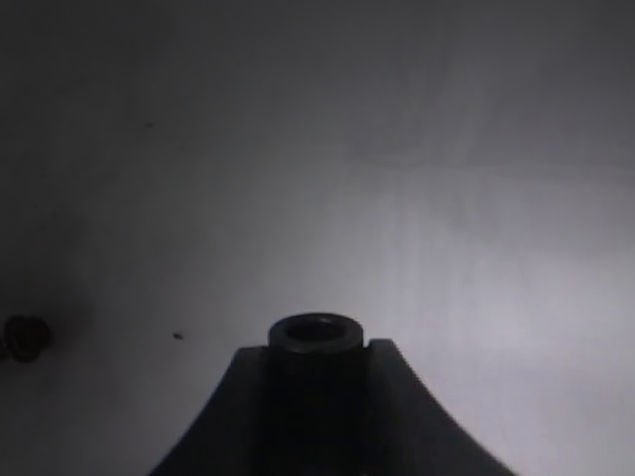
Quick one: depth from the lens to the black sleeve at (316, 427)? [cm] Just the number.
10.1
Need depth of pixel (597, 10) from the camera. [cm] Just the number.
22.0
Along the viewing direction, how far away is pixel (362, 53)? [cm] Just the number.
22.9
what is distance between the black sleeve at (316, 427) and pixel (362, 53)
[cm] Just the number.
16.6
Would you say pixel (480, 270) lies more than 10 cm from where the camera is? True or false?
True.
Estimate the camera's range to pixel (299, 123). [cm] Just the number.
23.3
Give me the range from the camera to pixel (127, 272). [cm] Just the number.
24.3
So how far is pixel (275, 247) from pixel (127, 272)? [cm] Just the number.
6.2
